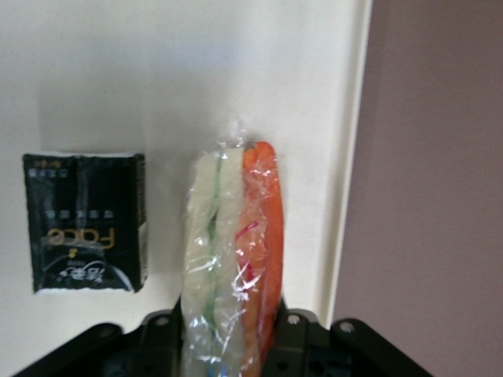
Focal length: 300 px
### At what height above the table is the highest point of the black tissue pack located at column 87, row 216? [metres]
0.030 meters.

